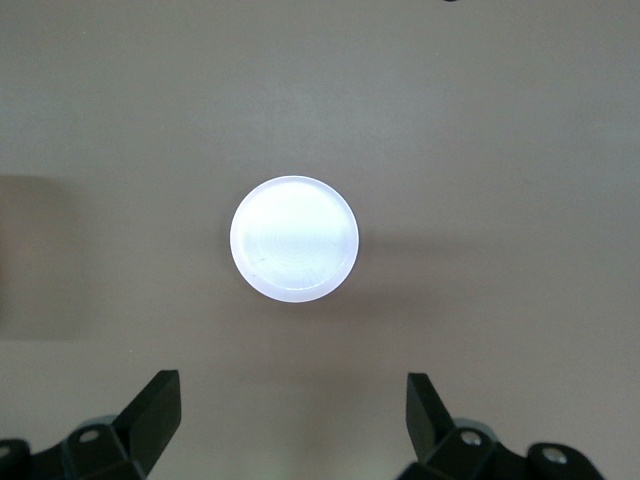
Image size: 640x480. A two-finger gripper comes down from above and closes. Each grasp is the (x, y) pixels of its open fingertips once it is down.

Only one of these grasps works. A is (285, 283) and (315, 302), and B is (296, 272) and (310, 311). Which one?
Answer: B

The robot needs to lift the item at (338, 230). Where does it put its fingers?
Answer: [[314, 214], [343, 188]]

